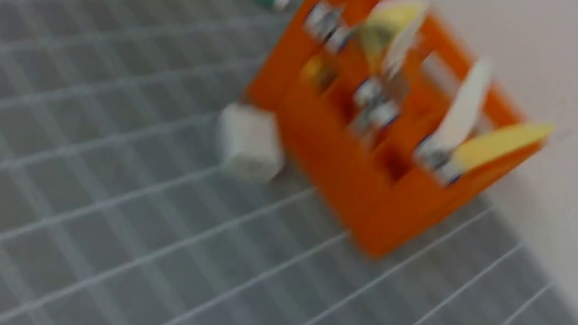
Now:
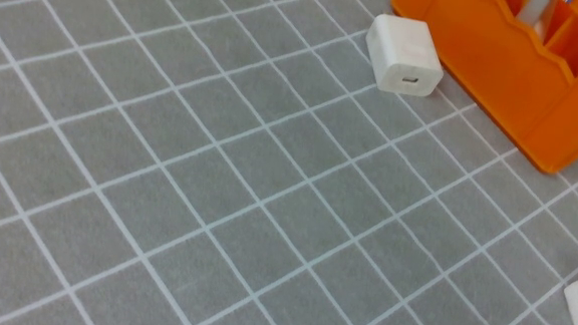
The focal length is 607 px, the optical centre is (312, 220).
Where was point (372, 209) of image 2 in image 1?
[204, 288]
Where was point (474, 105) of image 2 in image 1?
[315, 189]
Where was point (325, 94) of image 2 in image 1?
[172, 173]
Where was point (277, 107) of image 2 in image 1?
[122, 184]
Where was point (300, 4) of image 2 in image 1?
[158, 82]
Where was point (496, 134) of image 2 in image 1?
[329, 219]
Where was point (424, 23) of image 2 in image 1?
[272, 115]
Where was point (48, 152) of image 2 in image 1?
out of view
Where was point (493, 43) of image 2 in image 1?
[330, 140]
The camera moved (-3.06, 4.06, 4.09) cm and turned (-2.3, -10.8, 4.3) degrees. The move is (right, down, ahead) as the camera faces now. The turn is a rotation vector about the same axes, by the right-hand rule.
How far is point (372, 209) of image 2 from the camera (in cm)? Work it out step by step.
In image 1: (204, 288)
Lens distortion: small
With the camera's turn undone = (204, 288) rotated by (2.3, 10.8, -4.3) degrees = (324, 266)
Shift in y = 266 - 209 = 57 px
Pixels from centre = 266 - 220 = 46 px
Depth = (focal length · move down - pixels from centre · move ahead) / shift = (607 · 4.06 - 46 · 4.09) / 57 = (2464.42 - 188.14) / 57 = 2276.28 / 57 = 39.9 cm
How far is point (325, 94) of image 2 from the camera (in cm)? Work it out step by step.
In image 1: (172, 173)
Lens distortion: small
With the camera's turn undone = (172, 173) rotated by (2.3, 10.8, -4.3) degrees = (285, 156)
Shift in y = 156 - 94 = 62 px
Pixels from centre = 156 - 220 = -64 px
Depth = (focal length · move down - pixels from centre · move ahead) / shift = (607 · 4.06 - (-64) · 4.09) / 62 = (2464.42 - (-261.76)) / 62 = 2726.18 / 62 = 44.0 cm
